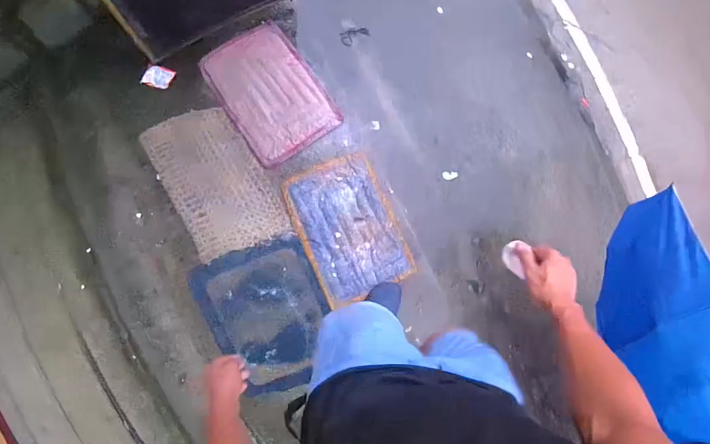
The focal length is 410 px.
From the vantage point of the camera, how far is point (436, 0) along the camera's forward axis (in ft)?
4.95

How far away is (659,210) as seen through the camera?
82.9 centimetres

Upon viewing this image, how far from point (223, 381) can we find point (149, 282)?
0.80 meters

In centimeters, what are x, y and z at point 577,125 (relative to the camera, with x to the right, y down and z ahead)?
(98.4, -44.2, 158.8)

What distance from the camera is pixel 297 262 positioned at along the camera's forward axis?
1.30m

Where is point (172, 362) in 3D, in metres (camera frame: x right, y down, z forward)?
(-0.618, 0.459, 1.207)

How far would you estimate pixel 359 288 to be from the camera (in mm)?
1316

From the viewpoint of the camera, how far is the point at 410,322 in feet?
4.43

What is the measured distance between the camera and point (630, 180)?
1666 mm

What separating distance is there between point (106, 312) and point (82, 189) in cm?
43.8

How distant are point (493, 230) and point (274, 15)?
1.13m

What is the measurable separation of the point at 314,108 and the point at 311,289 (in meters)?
0.61

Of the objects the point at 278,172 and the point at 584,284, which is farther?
the point at 584,284

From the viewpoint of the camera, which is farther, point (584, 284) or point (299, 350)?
point (584, 284)

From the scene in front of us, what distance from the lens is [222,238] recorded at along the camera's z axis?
4.229 ft

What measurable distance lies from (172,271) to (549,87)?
1.67 m

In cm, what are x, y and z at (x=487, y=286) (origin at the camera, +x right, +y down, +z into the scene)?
(47.0, 23.0, 138.8)

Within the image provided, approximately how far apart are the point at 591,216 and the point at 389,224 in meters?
0.89

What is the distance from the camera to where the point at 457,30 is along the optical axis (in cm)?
151.2

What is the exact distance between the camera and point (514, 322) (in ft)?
4.58
